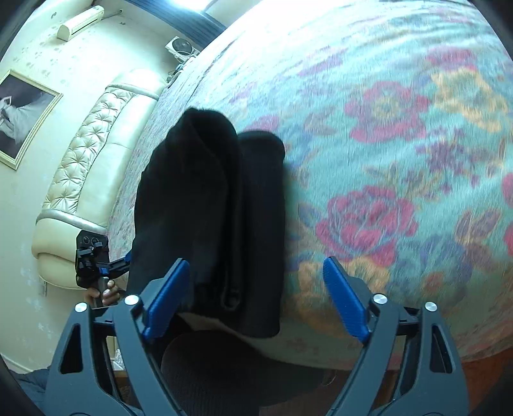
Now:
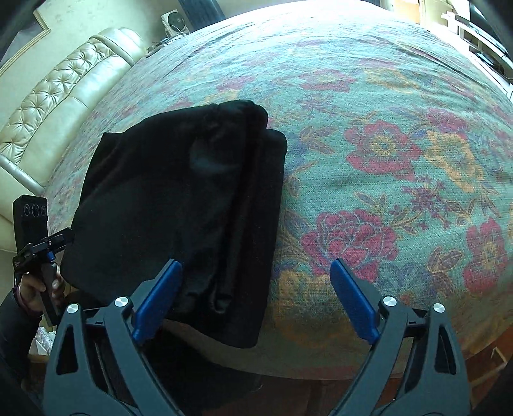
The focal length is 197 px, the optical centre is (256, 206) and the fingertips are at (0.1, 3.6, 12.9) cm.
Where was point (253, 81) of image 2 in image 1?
[257, 85]
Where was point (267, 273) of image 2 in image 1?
[281, 267]
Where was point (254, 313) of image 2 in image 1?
[273, 305]
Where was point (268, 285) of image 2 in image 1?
[283, 278]
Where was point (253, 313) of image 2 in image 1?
[272, 305]
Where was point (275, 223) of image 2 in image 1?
[281, 218]
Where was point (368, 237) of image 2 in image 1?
[381, 214]
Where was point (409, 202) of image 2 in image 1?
[425, 163]
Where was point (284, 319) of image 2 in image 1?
[307, 310]
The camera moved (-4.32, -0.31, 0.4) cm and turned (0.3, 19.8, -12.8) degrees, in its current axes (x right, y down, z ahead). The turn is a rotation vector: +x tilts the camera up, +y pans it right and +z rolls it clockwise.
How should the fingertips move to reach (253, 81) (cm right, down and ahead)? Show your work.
Match in image 1: (257, 85)
Lens distortion: too large to triangulate
Depth by eye ≈ 26.4 cm
Right of the camera ≈ -0.6 cm
Down from the camera ≈ -19.7 cm
From the fingertips = (right, down, depth) − fingertips = (-0.6, -19.7, 26.4) − (0.1, 3.6, 12.9) = (-0.7, -23.3, 13.5) cm
Between the fingers? no
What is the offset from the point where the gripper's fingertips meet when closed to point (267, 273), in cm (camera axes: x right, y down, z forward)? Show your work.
Match in image 1: (281, 267)
Lens distortion: small
With the camera's turn undone = (281, 267) rotated by (-0.3, -19.8, 12.8) degrees = (198, 266)
Disparity in x = 198 − 267 = -69 px
Pixels from centre = 198 − 256 = -58 px
Depth = (focal length × move right − pixels from centre × move ahead) / disparity = (197 × (-4.32) − (-58) × 0.4) / (-69) = (-851.04 − (-23.2)) / (-69) = -827.84 / (-69) = 12.0 cm
Right of the camera = (x − centre x) × depth / focal length = (267 − 256) × 12.0 / 197 = 0.7 cm
Down from the camera = (y − centre y) × depth / focal length = (273 − 206) × 12.0 / 197 = 4.1 cm
From the fingertips = (right, down, depth) − fingertips = (0.7, 4.1, 12.0) − (0.1, 3.6, 12.9) = (0.6, 0.5, -0.9) cm
Between the fingers? yes
